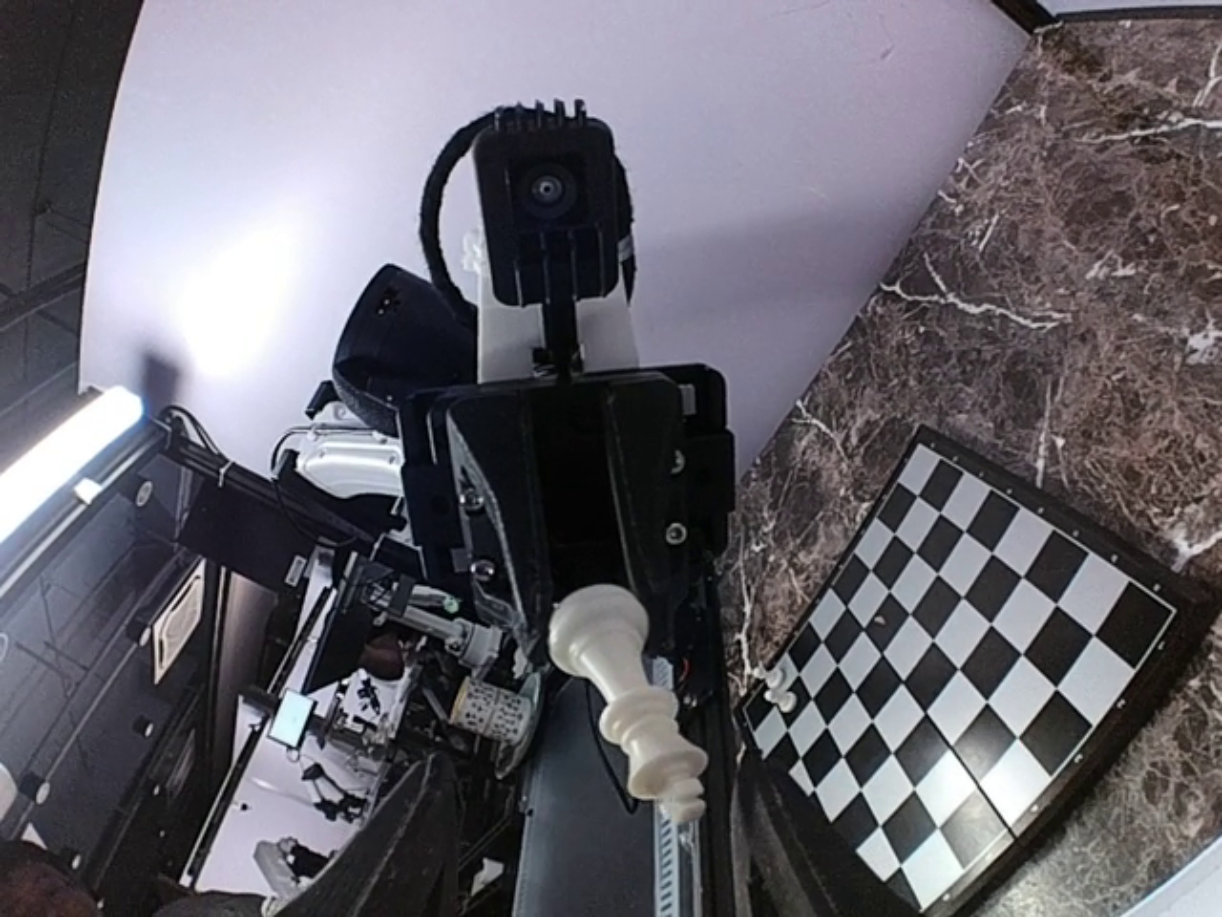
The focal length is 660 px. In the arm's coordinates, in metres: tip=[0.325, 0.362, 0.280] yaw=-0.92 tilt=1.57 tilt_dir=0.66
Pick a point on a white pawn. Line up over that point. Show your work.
White pawn: at (600, 625)
Where the gripper would land: (1179, 883)
Gap right in the image ≈ 0.010 m (measured in the arm's xy plane; from this camera angle, the point appears left of the landing spot)
Gap up in the image ≈ 0.029 m
Image right, in the arm's axes = (cos(yaw), sin(yaw)) = (cos(-0.92), sin(-0.92)) = (0.606, -0.796)
Image up, in the arm's axes = (-sin(yaw), cos(yaw)) = (0.796, 0.606)
Move = gap right · image right + gap up · image up = 0.010 · (0.606, -0.796) + 0.029 · (0.796, 0.606) = (0.029, 0.010) m
Target = tip + move = (0.325, 0.362) + (0.029, 0.010) = (0.354, 0.372) m
Distance to move = √(0.029² + 0.010²) = 0.031 m
Lined up before moving (within 0.02 m)? 0.031 ≥ 0.02, so no
